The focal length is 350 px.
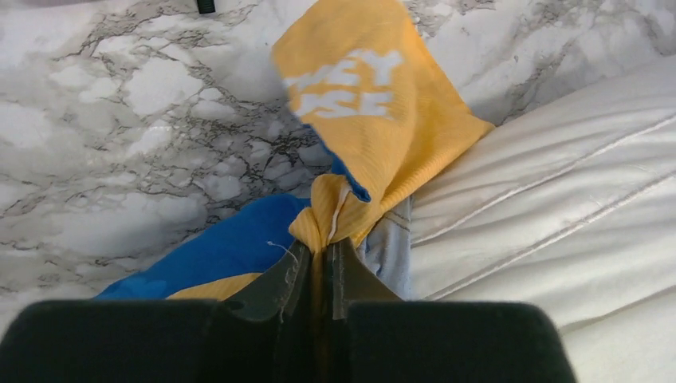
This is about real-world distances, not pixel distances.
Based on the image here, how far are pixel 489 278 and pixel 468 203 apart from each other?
0.041 metres

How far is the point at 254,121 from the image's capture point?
12.21 inches

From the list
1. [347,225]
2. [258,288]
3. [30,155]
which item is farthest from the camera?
[30,155]

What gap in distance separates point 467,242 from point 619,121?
0.397 feet

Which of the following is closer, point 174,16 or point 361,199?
point 361,199

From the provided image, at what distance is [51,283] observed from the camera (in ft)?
0.896

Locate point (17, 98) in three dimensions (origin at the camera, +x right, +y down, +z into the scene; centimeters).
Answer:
(-23.6, -7.1, 24.9)

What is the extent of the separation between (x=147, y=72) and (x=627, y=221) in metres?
0.339

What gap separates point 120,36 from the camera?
10.43 inches

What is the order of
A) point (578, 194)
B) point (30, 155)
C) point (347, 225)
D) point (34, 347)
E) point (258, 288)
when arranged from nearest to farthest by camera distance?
1. point (34, 347)
2. point (258, 288)
3. point (347, 225)
4. point (578, 194)
5. point (30, 155)

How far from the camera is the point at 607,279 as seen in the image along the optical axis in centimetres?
16.7

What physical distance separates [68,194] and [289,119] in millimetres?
188

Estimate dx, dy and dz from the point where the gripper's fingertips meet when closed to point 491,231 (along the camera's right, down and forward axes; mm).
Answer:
(86, 0, 32)

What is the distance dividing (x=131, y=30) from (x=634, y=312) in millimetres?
370

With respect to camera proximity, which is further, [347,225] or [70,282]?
[70,282]

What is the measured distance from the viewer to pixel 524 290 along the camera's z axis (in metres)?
0.169

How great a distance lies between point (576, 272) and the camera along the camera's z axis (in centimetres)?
17.0

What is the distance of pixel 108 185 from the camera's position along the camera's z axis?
0.277 metres

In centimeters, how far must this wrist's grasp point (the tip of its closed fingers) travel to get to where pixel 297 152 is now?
19.2

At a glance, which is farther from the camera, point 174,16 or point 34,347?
point 174,16

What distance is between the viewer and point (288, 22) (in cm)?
30.8

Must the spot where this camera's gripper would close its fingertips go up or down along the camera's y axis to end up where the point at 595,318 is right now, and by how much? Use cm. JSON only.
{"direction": "down", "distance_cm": 4.0}

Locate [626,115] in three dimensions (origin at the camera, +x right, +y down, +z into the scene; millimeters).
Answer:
(169, -48, 203)

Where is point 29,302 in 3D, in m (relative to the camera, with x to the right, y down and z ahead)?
(-0.247, 0.084, 0.270)

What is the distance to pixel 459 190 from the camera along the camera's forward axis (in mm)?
196

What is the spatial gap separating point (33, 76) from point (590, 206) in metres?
0.377

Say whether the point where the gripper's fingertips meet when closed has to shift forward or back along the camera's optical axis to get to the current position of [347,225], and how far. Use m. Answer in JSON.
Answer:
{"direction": "back", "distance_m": 0.020}
